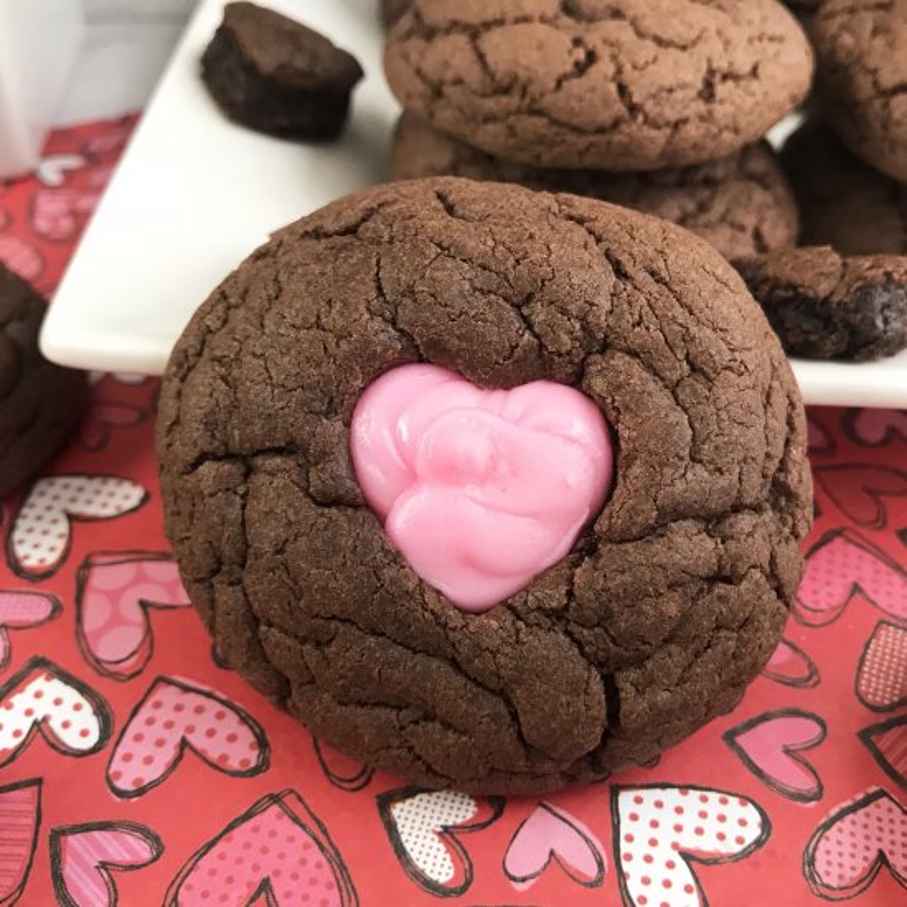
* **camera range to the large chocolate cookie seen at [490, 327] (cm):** 18.2
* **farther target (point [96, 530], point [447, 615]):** point [96, 530]
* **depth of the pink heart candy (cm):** 18.0
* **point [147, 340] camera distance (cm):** 21.7
